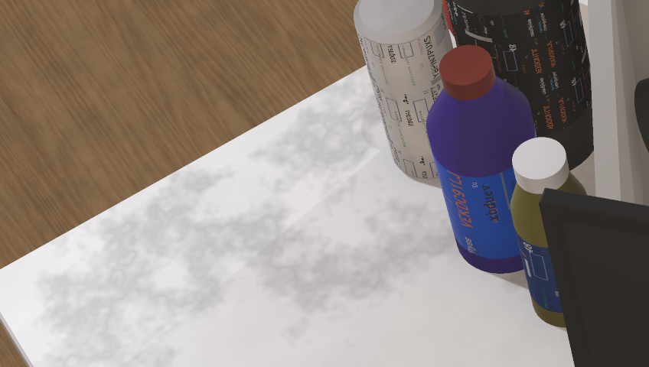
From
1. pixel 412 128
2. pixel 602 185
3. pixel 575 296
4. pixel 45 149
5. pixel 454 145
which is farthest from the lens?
pixel 45 149

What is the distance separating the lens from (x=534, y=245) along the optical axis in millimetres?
1425

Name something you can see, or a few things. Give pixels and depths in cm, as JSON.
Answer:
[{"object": "can", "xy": [405, 72], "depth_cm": 149.2}]

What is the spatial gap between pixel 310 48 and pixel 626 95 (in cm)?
129.3

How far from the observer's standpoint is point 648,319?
1.027m

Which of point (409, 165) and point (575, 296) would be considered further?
point (409, 165)

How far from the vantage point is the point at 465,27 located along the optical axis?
1466 mm

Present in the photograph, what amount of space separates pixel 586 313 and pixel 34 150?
5.702 ft

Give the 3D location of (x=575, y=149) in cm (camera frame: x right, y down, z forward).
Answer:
(15.3, -2.1, 154.5)

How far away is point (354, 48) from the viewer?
272.4 cm

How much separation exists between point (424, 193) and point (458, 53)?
0.540 ft

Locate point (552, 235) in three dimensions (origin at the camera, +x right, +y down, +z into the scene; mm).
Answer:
(91, 21, 1006)

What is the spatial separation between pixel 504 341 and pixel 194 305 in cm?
19.7

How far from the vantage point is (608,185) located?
132.4 centimetres

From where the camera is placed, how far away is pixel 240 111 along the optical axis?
8.859 feet

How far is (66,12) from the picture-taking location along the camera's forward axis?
2848 mm

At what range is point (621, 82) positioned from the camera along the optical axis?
1423 millimetres
